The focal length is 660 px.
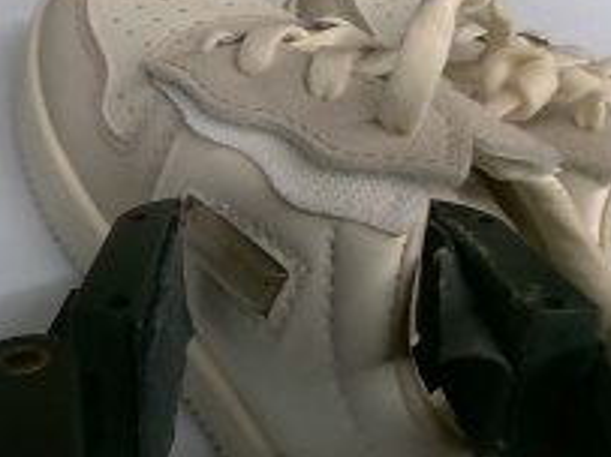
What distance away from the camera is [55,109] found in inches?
5.21

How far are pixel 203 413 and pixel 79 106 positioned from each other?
6.6cm

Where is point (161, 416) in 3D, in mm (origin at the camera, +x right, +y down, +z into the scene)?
(-18, 23, 80)

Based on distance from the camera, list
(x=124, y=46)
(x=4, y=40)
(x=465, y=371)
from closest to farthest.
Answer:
(x=465, y=371), (x=124, y=46), (x=4, y=40)

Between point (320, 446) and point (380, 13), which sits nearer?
point (320, 446)

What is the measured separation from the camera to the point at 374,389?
3.42 inches

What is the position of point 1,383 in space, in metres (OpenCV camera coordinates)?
(-0.029, 0.015, 0.061)

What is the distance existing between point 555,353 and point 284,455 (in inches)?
2.19

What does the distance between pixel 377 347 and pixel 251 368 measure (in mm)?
33

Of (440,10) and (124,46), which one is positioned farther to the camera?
(124,46)

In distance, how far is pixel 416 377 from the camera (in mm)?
88

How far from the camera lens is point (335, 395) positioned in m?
0.10

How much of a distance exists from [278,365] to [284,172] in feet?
0.10

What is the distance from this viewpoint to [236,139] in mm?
112

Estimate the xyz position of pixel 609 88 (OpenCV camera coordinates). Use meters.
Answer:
(0.061, -0.028, 0.136)

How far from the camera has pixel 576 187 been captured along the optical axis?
120 millimetres

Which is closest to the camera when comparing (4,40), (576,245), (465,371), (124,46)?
(465,371)

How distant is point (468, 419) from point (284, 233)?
0.135 feet

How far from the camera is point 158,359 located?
0.250ft

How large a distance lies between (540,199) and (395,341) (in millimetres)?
37

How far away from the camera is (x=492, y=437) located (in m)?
0.08

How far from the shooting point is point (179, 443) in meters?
0.13

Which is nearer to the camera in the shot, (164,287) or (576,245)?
(164,287)
